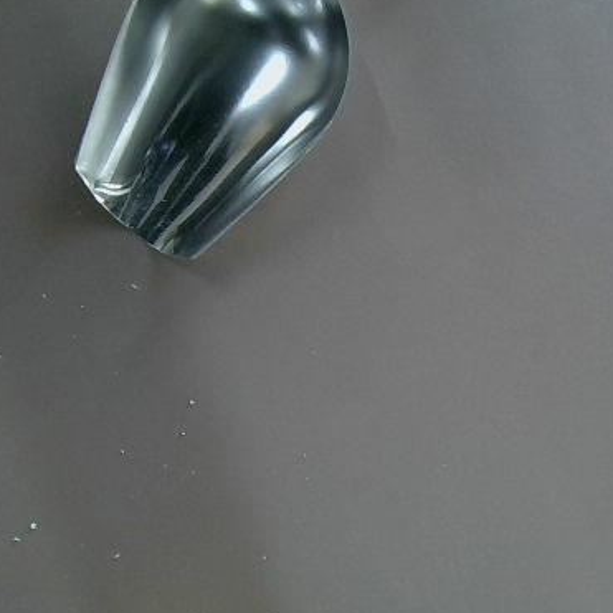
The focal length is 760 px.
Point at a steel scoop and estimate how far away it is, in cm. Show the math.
Position in the image: (222, 86)
Opposite edges: (109, 61), (319, 135)
Span in the image = √((319 - 109)² + (135 - 61)²) = 223 px
Actual span ≈ 9.6 cm
Distance = focal length · actual span / span in the image = 760 · 9.6 / 223 = 32.7 cm
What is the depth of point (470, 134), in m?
0.37
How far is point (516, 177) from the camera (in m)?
0.37
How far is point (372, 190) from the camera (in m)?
0.37
